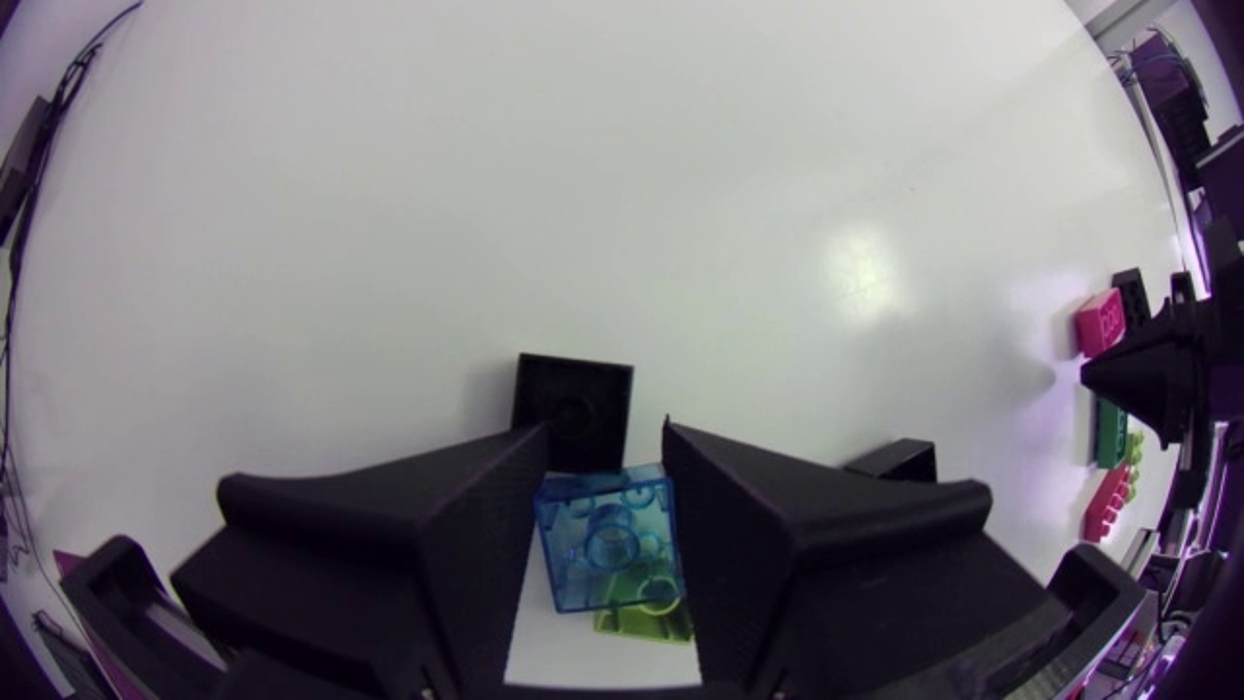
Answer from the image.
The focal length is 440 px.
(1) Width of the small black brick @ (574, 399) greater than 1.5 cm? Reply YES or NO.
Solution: YES.
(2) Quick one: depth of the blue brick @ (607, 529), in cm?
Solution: 10 cm.
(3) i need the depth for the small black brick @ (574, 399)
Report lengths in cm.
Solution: 12 cm.
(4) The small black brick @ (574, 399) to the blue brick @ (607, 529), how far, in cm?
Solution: 4 cm.
